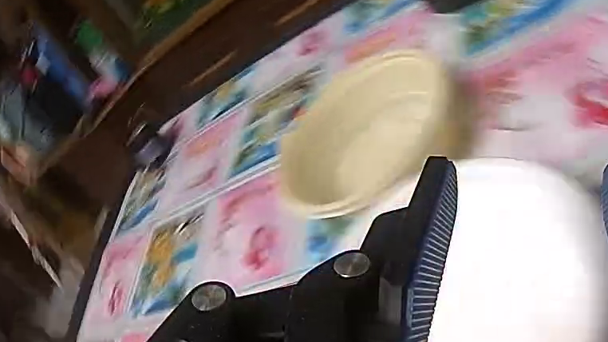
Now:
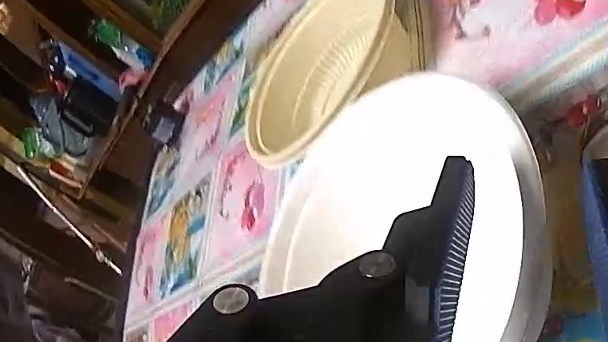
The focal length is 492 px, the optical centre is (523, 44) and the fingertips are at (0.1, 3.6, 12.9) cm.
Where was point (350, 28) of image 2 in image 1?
[397, 103]
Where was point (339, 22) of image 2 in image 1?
[387, 96]
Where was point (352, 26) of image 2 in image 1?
[399, 102]
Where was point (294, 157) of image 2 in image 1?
[331, 214]
